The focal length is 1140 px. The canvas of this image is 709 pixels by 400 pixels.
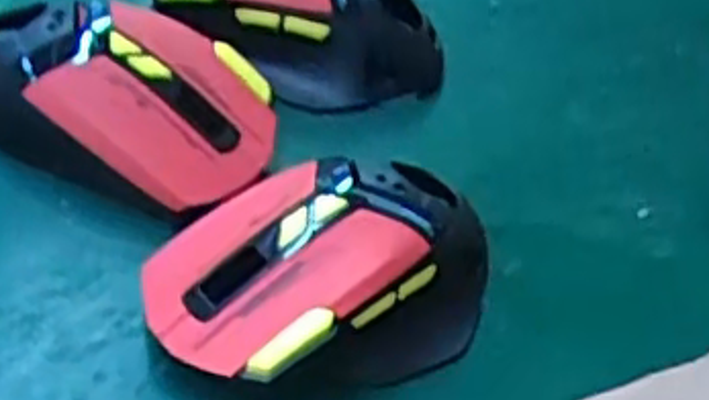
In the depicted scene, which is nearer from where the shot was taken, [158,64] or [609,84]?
[158,64]

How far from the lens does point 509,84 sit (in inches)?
18.01

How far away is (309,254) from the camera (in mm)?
336

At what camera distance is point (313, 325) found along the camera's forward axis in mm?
316

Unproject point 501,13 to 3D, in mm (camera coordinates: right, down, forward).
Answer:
(65, -83, 504)

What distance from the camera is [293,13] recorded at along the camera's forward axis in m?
0.43

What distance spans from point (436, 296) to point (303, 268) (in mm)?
48

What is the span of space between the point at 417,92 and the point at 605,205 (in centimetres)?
8.6

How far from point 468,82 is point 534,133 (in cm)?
3.4

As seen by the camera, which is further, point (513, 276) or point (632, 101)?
point (632, 101)

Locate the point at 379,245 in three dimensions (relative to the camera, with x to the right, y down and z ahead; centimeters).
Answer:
(0.7, 1.4, 33.8)

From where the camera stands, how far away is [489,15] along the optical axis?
0.51 m

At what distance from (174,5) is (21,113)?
0.09 meters

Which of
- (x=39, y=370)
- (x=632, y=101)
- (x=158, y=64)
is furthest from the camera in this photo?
(x=632, y=101)

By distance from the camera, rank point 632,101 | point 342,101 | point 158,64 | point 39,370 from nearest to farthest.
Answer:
point 39,370, point 158,64, point 342,101, point 632,101

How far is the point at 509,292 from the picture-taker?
0.38 metres

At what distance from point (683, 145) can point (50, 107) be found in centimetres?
25.2

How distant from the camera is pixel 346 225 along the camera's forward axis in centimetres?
34.0

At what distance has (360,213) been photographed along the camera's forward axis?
342 millimetres

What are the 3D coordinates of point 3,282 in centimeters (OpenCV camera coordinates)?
(-10.9, 2.6, 35.3)

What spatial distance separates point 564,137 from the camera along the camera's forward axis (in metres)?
0.45

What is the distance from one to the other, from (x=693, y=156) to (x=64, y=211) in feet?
0.81

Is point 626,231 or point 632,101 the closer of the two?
point 626,231
